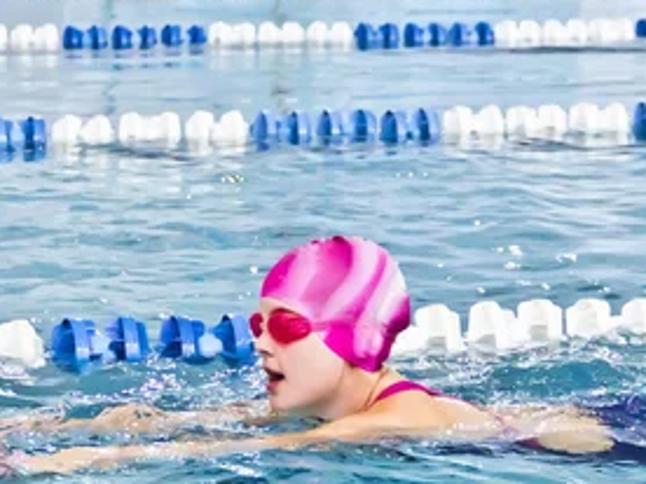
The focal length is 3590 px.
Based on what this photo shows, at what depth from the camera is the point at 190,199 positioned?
11.9 m

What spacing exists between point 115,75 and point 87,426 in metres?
9.57

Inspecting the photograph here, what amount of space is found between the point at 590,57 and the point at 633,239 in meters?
7.49

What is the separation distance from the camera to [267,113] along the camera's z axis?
14094mm

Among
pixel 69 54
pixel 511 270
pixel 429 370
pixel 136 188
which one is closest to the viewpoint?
pixel 429 370

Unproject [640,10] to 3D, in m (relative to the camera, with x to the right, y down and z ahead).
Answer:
(1.88, -1.38, 21.37)

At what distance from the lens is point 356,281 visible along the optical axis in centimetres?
689

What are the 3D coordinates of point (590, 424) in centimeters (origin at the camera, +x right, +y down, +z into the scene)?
(54, 36, 718)

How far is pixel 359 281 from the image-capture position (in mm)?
6893

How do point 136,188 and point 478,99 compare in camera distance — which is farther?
point 478,99

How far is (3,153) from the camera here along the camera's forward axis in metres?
13.3

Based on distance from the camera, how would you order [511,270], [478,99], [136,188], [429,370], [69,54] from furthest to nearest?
1. [69,54]
2. [478,99]
3. [136,188]
4. [511,270]
5. [429,370]

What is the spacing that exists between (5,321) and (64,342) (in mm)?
646

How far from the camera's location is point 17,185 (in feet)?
40.3

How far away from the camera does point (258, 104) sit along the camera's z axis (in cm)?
1524

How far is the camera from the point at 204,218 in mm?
11340

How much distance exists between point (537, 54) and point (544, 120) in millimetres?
4280

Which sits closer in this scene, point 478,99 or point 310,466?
point 310,466

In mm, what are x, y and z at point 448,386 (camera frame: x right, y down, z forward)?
(284, 330, 8159)

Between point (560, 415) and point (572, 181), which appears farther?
point (572, 181)

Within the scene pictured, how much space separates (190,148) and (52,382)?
17.0 feet

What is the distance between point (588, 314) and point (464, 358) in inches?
16.7

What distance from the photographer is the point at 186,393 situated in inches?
320
